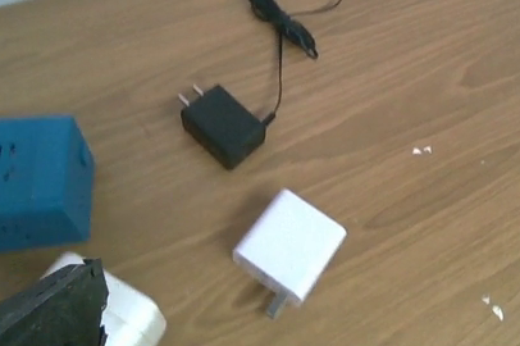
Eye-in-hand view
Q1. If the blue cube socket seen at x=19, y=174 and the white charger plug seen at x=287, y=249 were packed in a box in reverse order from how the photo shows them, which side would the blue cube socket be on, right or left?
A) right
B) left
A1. A

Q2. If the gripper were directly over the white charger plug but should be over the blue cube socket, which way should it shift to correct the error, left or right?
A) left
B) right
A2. A

